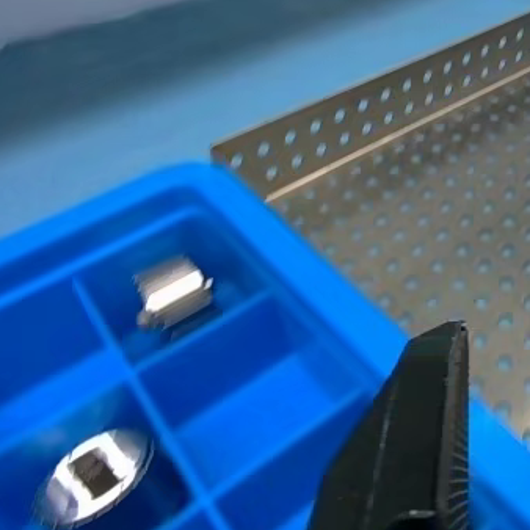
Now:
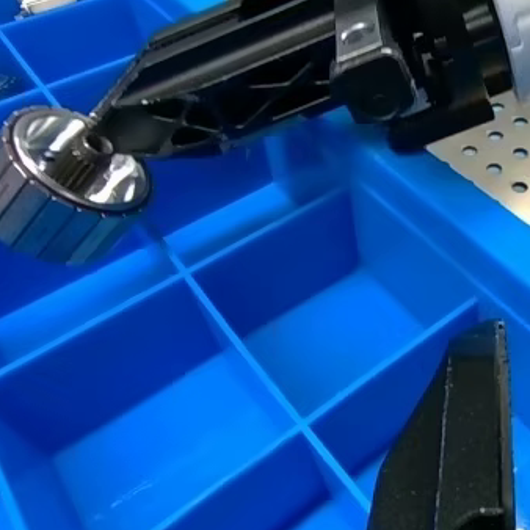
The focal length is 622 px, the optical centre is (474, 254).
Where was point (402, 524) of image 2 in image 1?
on the gripper
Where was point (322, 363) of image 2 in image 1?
out of view
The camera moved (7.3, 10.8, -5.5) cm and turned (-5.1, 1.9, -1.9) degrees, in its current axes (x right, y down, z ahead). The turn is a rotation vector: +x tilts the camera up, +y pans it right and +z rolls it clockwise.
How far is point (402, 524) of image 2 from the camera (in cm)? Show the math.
In image 1: it moves with the camera, so can't triangulate
Depth by eye ≈ 6.1 cm
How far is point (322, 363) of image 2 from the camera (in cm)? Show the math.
In image 1: out of view, so can't triangulate
Depth by eye ≈ 18.2 cm
